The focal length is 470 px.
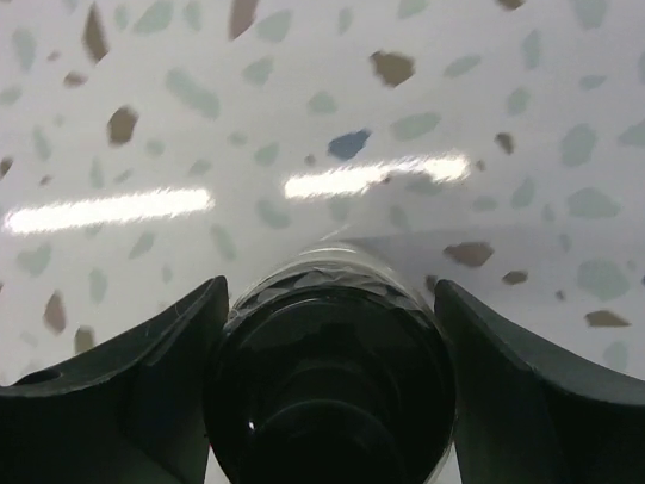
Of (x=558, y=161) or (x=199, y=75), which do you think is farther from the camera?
(x=199, y=75)

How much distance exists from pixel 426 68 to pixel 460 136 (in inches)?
1.31

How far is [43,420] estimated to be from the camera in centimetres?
5.7

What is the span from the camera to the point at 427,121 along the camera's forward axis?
20.4 cm

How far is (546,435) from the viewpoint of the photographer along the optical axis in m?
0.07

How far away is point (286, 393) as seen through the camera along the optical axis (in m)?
0.09

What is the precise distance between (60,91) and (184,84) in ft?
0.21

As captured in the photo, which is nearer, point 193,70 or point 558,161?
point 558,161

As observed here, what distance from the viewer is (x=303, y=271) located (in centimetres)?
11.6

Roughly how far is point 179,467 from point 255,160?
0.476ft

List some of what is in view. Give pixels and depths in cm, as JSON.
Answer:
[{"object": "small black-capped condiment bottle", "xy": [328, 395], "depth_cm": 8.3}]

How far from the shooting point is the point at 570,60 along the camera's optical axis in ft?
0.63

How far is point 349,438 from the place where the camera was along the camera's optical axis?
0.247ft

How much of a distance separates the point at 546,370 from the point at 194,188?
0.18 meters

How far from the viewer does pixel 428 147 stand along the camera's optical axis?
0.20 m

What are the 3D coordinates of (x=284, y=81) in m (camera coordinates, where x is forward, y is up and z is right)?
(0.213, 0.073, -0.017)

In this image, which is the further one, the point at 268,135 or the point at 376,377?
the point at 268,135

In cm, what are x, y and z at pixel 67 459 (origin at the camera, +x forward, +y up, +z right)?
(6.3, -2.9, -3.4)
